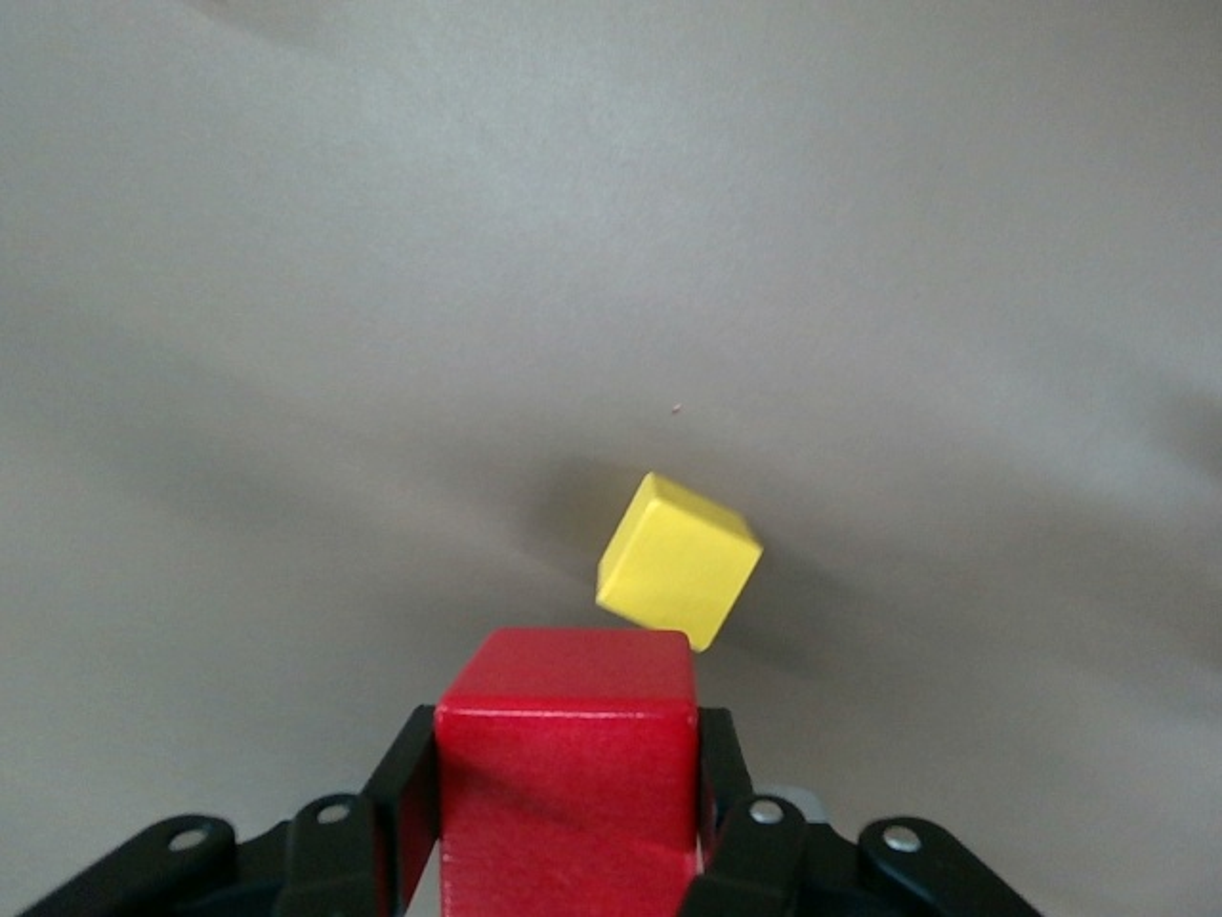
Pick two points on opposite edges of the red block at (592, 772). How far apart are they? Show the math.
True size: about 4.8 cm
Edge pixels: (440, 772), (695, 772)
Size in the image = 695 - 440 = 255 px
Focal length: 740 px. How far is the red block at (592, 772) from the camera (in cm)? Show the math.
Depth = focal length * true size / size in the image = 740 * 4.8 / 255 = 13.9 cm
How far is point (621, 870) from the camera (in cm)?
13.6
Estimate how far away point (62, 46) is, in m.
0.292
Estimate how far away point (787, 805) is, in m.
0.116
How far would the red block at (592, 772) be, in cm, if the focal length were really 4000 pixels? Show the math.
Depth = focal length * true size / size in the image = 4000 * 4.8 / 255 = 75.3 cm
